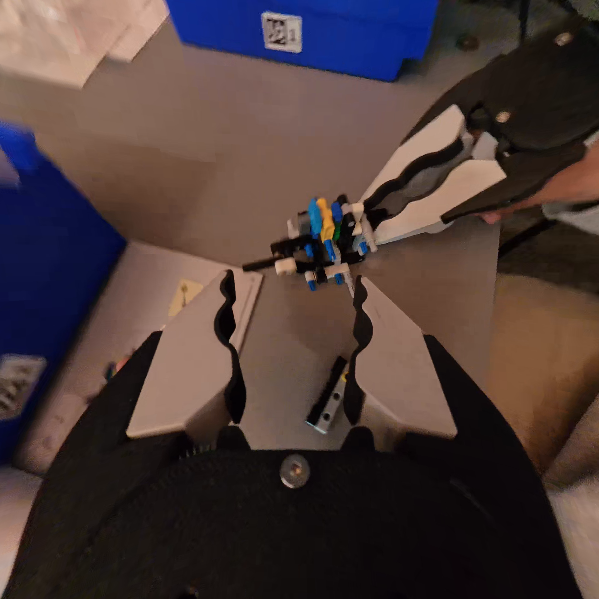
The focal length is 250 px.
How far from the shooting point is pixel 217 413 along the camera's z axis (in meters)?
0.067

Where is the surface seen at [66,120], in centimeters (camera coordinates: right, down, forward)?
(-25.3, -19.5, 27.4)

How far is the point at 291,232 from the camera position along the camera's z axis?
0.638 ft

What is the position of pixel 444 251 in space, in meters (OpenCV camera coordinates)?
(0.133, -0.044, 0.232)

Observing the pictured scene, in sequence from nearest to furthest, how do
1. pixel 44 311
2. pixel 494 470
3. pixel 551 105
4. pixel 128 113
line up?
pixel 494 470
pixel 551 105
pixel 44 311
pixel 128 113

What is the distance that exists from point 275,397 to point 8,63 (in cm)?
48.1

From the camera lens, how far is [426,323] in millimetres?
213

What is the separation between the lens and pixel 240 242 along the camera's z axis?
23.4 centimetres

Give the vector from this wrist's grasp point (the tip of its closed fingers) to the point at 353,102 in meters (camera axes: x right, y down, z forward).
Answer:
(0.061, -0.209, 0.132)

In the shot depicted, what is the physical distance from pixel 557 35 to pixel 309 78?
0.231m

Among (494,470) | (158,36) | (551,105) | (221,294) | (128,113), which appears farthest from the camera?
(158,36)

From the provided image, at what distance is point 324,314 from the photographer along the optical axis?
8.45 inches

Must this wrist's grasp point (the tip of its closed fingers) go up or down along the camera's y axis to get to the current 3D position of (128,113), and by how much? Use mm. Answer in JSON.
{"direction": "up", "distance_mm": 192}

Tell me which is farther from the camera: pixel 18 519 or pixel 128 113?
pixel 128 113

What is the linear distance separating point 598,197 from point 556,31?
0.361 feet

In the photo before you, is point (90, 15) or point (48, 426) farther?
point (90, 15)

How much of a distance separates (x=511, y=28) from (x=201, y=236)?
1.552ft

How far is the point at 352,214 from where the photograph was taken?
0.179 m

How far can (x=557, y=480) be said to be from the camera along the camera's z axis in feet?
0.600

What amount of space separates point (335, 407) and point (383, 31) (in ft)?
1.170

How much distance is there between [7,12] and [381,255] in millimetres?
486

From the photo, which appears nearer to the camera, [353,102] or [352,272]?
[352,272]

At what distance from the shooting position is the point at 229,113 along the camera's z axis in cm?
27.9

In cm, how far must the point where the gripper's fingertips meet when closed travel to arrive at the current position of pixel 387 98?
27.2

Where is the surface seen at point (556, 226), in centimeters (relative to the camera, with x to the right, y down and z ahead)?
(108.0, -30.7, 105.5)

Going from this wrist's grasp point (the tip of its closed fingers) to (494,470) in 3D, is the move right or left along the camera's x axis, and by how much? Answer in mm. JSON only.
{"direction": "right", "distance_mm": 42}

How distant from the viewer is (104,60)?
0.301m
